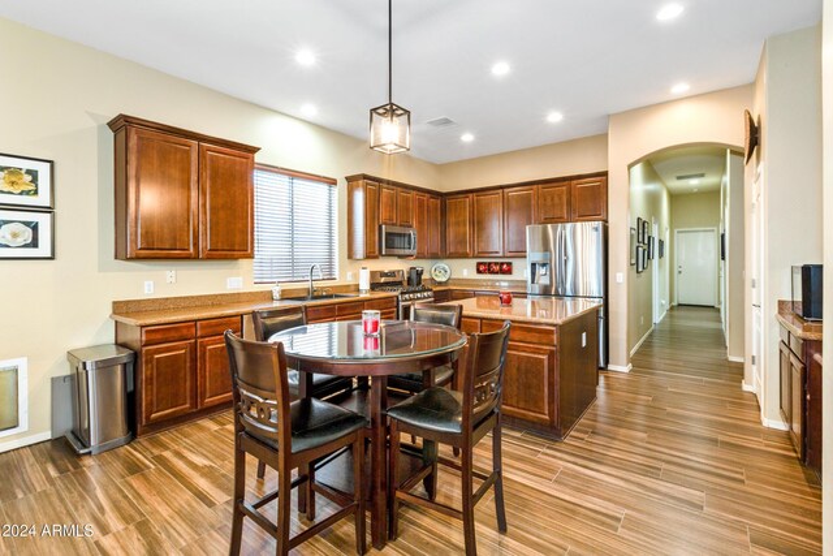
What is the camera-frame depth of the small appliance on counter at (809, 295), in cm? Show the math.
Edges: (807, 263), (807, 320)
True size across the view ≈ 34.8 cm
Apparent size = 320 - 263 = 57 px
Focal length ≈ 400 px
Distance = focal length * true size / apparent size = 400 * 34.8 / 57 = 244.2 cm
